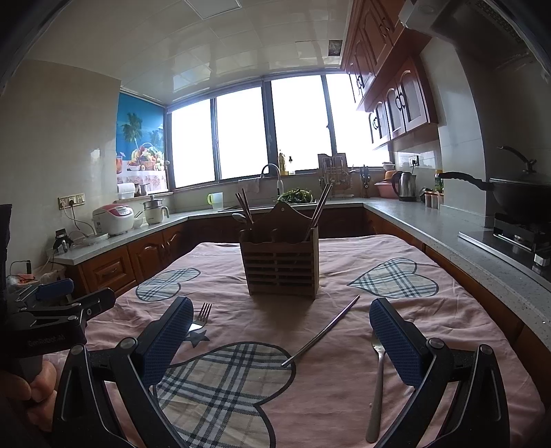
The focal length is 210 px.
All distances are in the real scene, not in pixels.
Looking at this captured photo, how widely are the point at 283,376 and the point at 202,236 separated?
5.374 ft

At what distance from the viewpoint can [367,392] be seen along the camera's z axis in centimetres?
17.3

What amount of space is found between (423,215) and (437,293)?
2.094ft

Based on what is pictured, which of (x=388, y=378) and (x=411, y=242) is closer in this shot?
(x=388, y=378)

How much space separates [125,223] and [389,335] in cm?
156.0

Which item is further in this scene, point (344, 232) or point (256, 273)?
point (344, 232)

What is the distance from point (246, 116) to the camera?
83.94 inches

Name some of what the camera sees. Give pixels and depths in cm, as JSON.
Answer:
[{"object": "thin metal chopstick", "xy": [322, 333], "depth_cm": 28.7}]

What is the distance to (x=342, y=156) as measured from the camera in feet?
5.89

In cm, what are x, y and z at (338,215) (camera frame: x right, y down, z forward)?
(42.2, -14.8, 148.7)

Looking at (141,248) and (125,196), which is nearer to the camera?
(141,248)

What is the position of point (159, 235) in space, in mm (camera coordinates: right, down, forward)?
(-862, -7, 1341)

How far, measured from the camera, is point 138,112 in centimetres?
168.0

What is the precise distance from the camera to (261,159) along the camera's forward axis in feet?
7.30

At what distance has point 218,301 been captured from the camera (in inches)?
16.23

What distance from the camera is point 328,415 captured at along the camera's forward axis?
6.08 inches

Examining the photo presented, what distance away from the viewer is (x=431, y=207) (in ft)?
3.27

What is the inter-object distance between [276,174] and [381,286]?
1852 millimetres
